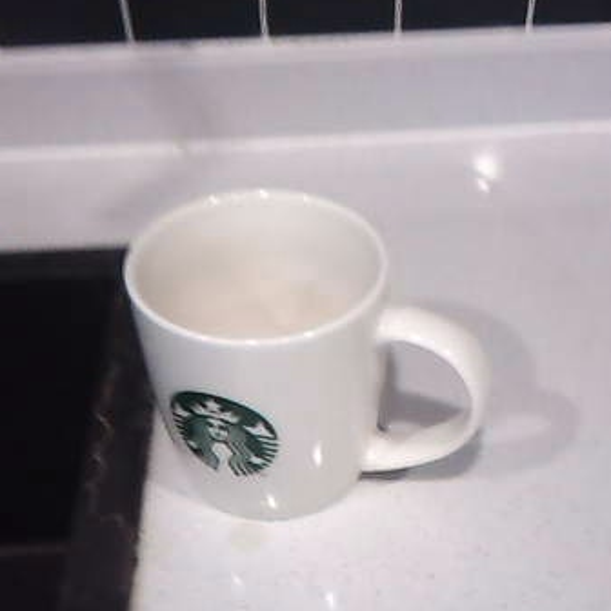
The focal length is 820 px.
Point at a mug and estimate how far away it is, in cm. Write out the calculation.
Position in the image: (235, 315)
Opposite edges: (240, 191), (359, 472)
Size in the image = sqrt((359 - 240)^2 + (472 - 191)^2) = 305 px
True size: about 11.1 cm
Distance from the camera = focal length * true size / size in the image = 820 * 11.1 / 305 = 29.8 cm
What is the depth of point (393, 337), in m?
0.266
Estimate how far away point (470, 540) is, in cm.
30.1
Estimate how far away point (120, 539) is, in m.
0.300
